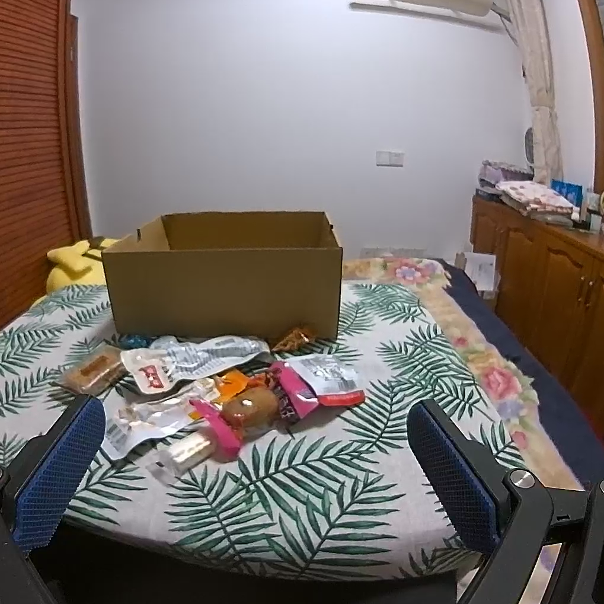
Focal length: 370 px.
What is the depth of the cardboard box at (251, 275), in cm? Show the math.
Real span ≈ 30.3 cm
Endpoints: (105, 275), (341, 275)
Span in pixels = 341 − 105 = 236 px
Depth = focal length × real span / span in pixels = 370 × 30.3 / 236 = 47.5 cm
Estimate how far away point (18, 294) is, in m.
0.982
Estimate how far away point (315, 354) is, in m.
0.399
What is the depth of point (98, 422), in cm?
10.3
